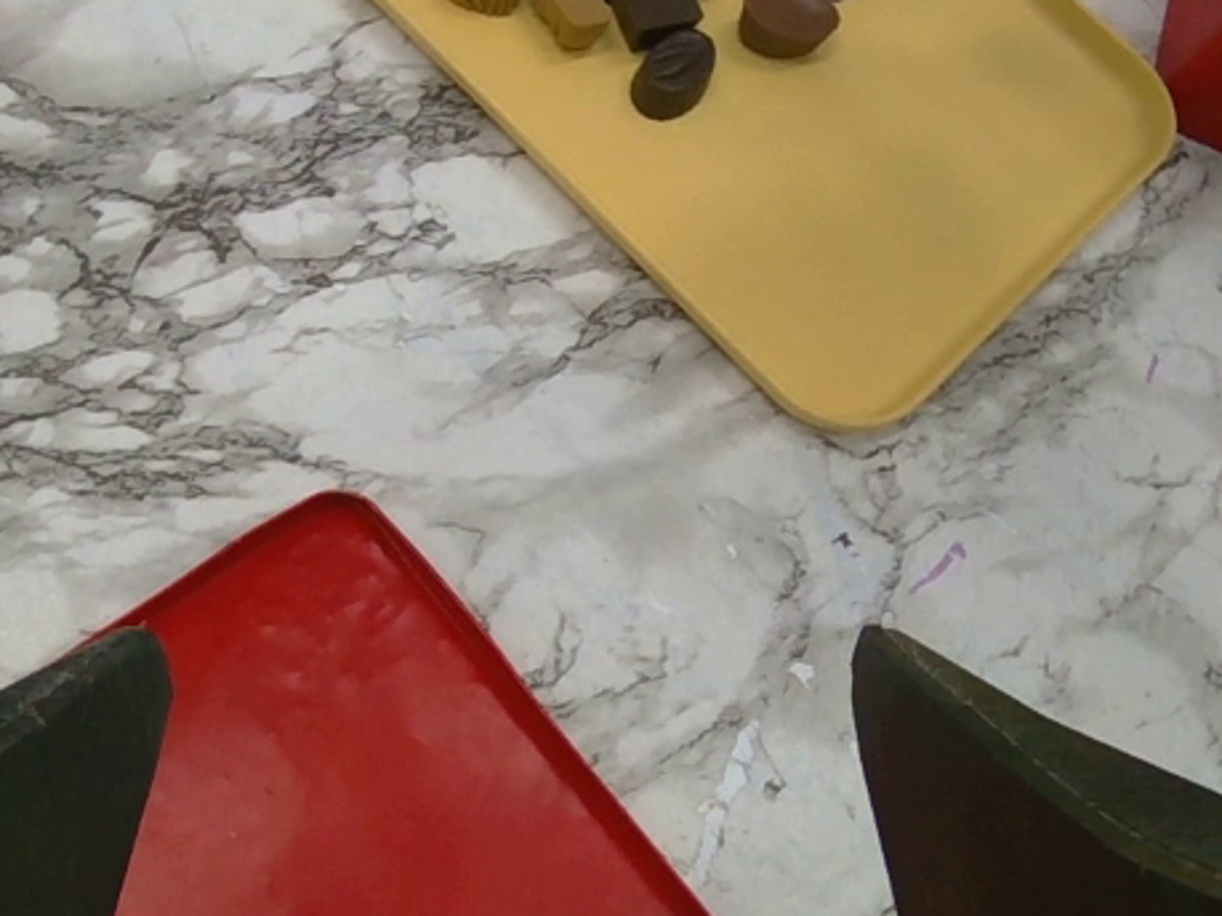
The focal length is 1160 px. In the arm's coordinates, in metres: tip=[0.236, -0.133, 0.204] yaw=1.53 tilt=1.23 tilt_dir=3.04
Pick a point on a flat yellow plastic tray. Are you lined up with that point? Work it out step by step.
Flat yellow plastic tray: pixel (914, 203)
Spot straight below the gripper: (420, 807)
Offset right in the image ~ 0.169 m
Offset up in the image ~ 0.215 m
Image right, in the arm's axes = (cos(yaw), sin(yaw)) = (cos(1.53), sin(1.53)) = (0.041, 0.999)
Image up, in the arm's axes = (-sin(yaw), cos(yaw)) = (-0.999, 0.041)
Move = offset right * image right + offset up * image up = 0.169 * (0.041, 0.999) + 0.215 * (-0.999, 0.041) = (-0.208, 0.178) m
Target = tip + move = (0.236, -0.133) + (-0.208, 0.178) = (0.028, 0.045) m
Distance to move = sqrt((-0.208)**2 + 0.178**2) = 0.274 m
Lined up (within 0.02 m)? 0.274 >= 0.02, so no
